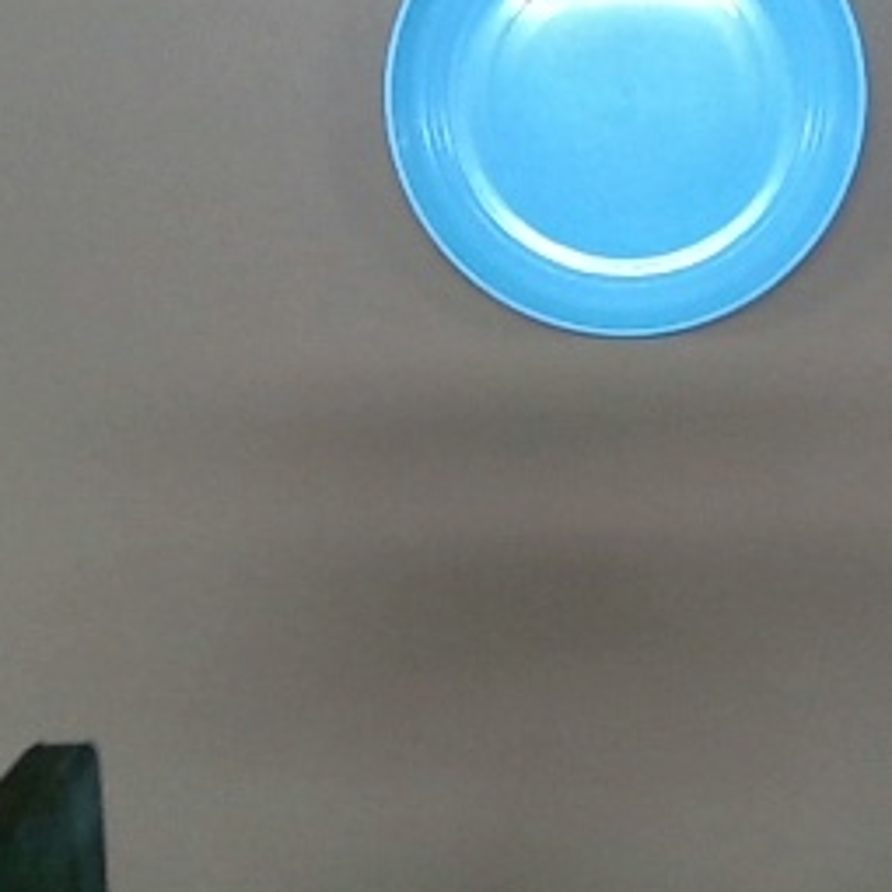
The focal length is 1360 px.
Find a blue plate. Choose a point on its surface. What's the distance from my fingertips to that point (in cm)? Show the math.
Where the fingertips would meet: at (506, 772), depth ≈ 16.4 cm
Blue plate: at (624, 61), depth ≈ 57.4 cm
Ahead = object depth - fingertip depth = 57.4 - 16.4 = 41.0 cm
Right of the fingertips ≈ 2.4 cm
Down from the fingertips ≈ -14.6 cm
Total distance = sqrt(ahead^2 + right^2 + down^2) = sqrt(41.0^2 + 2.4^2 + (-14.6)^2) = 43.6 cm
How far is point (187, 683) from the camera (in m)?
0.617
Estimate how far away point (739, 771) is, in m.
0.615
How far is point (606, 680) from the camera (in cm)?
61.1
